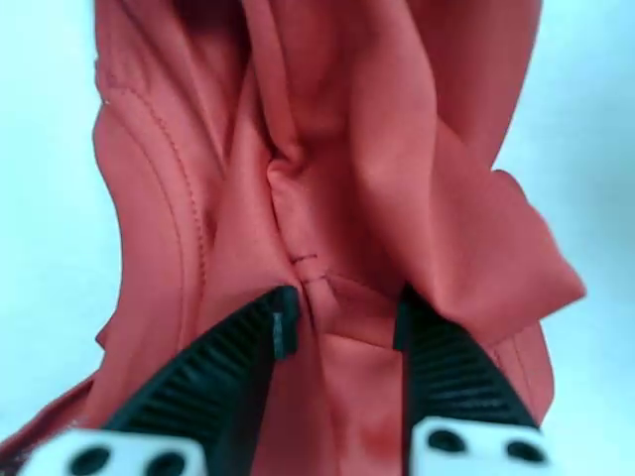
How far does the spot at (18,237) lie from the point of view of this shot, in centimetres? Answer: Roughly 15.4 centimetres.
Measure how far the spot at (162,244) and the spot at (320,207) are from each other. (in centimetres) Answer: Roughly 5.3 centimetres.
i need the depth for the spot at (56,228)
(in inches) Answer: Roughly 6.0 inches.
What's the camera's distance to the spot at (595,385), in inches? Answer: Roughly 6.3 inches.
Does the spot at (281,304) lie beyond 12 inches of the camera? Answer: No.
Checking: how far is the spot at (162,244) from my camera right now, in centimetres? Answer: Roughly 14.7 centimetres.
